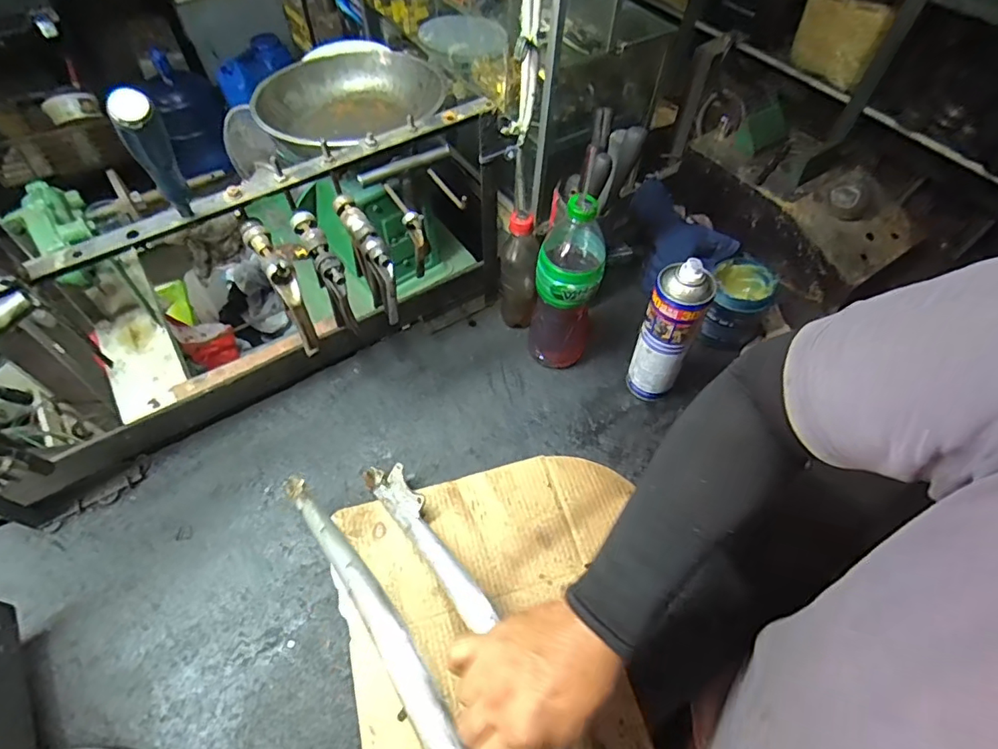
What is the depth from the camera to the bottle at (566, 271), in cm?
66.0
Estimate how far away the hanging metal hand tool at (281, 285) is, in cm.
52.4
